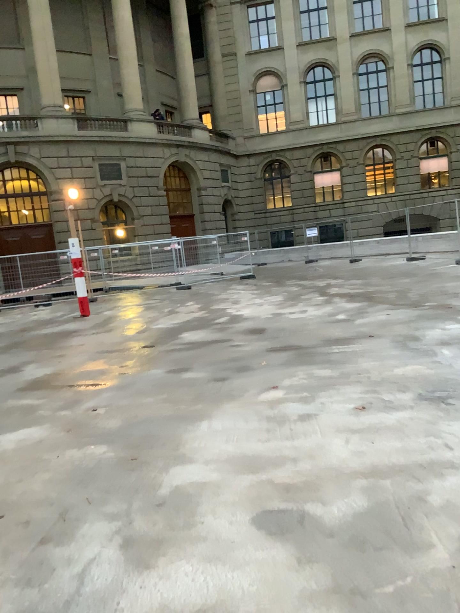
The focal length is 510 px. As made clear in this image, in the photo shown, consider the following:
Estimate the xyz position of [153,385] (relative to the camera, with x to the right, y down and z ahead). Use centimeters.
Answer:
(-73, 83, 493)

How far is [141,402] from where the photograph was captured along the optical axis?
441 centimetres

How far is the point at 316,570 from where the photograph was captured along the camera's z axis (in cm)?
194

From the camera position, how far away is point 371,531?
2.14 m

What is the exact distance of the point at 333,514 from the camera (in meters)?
2.30

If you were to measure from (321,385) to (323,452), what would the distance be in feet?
4.78

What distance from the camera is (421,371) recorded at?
449 centimetres

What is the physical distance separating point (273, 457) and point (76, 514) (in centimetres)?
112

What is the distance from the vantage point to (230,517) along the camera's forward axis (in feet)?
7.79

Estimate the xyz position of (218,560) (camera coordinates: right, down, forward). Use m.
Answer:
(-0.04, 1.06, 2.07)

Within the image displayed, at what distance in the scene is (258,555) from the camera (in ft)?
6.79

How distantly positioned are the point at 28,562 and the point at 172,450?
1.18 meters

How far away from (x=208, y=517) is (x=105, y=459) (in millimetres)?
1044

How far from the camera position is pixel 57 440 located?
3.63 meters

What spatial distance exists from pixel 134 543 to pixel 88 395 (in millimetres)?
2731

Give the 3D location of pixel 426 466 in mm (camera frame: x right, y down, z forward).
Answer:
(1025, 868, 2646)

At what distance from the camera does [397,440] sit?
9.90ft
